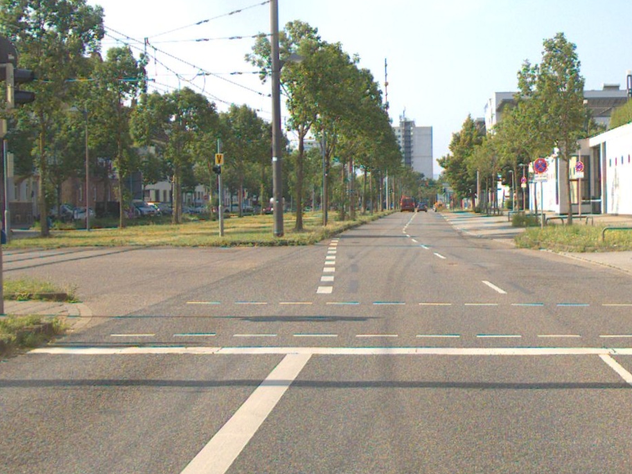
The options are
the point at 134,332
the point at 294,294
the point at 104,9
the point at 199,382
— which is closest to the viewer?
the point at 199,382

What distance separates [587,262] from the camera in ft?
95.6

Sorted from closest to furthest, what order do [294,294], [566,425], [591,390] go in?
[566,425] < [591,390] < [294,294]

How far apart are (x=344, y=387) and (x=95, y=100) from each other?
186ft

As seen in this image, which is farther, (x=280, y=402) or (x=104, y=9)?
(x=104, y=9)

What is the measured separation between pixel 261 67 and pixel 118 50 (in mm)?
16664

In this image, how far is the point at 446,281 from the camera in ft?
73.2

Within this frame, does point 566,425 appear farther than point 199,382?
No

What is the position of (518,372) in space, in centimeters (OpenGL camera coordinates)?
(184, -118, -1010)

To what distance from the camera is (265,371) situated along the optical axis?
33.7ft

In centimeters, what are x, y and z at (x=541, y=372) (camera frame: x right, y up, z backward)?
(206, -118, -1010)

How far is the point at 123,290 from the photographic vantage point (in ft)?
65.6

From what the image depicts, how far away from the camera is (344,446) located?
7.12 m

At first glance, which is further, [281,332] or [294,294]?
[294,294]

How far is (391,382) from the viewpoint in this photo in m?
9.64

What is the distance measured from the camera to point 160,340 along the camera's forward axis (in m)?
12.8

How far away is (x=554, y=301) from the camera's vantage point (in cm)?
1758

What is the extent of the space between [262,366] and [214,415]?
2.51m

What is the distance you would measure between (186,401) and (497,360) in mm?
3375

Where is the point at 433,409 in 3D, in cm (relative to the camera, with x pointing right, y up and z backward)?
(88, -123, -832)

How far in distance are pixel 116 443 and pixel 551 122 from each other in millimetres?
41383

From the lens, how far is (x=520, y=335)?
13.0 metres

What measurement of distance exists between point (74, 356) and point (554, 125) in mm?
37845
